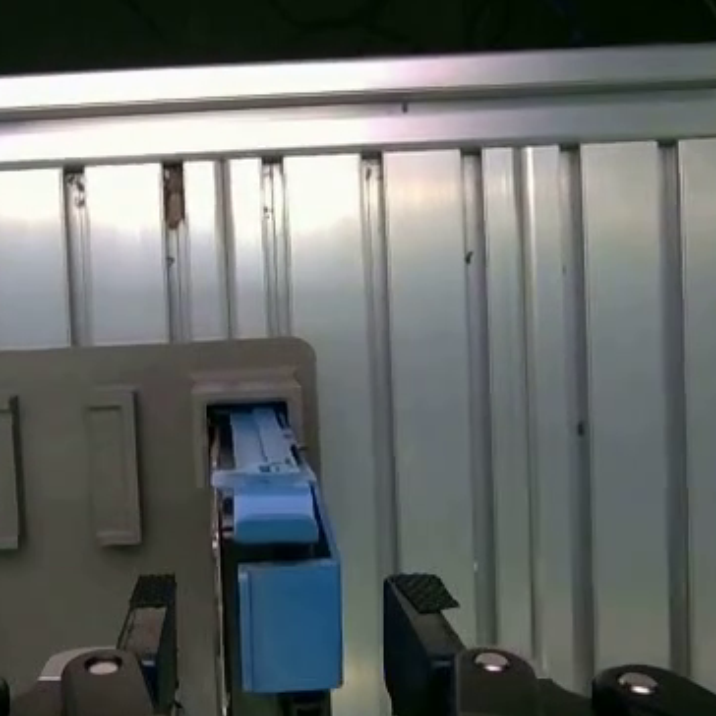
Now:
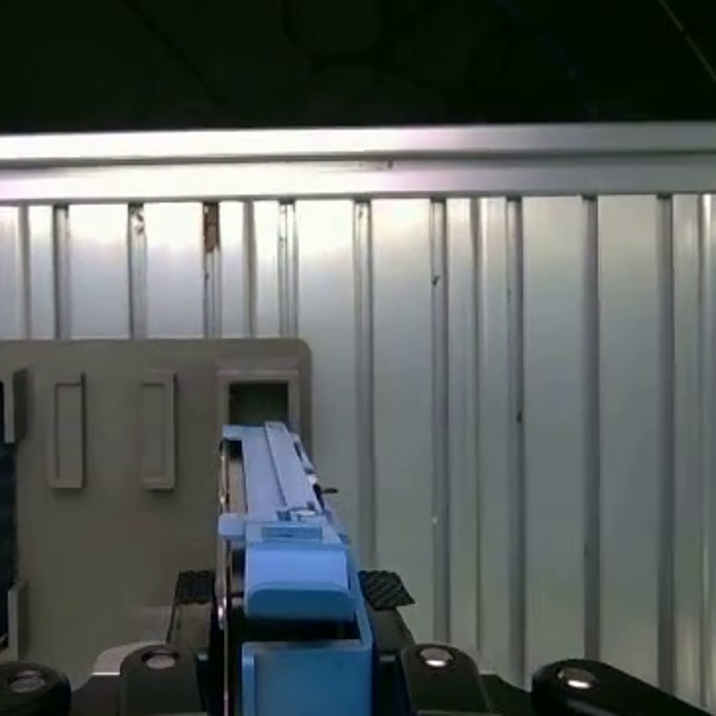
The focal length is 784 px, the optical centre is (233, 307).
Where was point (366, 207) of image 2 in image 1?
[377, 164]
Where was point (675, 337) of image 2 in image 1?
out of view
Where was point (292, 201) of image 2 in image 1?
[279, 159]
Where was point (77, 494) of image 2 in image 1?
[14, 557]
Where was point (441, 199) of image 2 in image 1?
[474, 150]
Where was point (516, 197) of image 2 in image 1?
[571, 145]
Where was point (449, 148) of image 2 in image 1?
[481, 83]
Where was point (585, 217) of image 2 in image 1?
[661, 168]
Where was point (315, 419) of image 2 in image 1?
[323, 449]
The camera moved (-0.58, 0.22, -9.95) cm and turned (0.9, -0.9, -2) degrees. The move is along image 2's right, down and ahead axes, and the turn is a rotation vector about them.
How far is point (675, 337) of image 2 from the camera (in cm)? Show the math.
In image 1: out of view, so can't triangulate
Estimated depth ≈ 41.2 cm
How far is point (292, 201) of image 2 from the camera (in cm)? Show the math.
In image 1: (279, 159)
Lens distortion: small
Without the rotation = (279, 159) rotated by (-0.9, 0.9, 2) degrees = (296, 173)
Disparity in y = 173 - 201 = -28 px
Pixels from centre = 173 - 307 = -134 px
Depth = (focal length · move down - pixels from centre · move ahead) / disparity = (784 · 0.22 - (-134) · (-9.95)) / (-28) = (172.48 - 1333.3) / (-28) = -1160.82 / (-28) = 41.5 cm
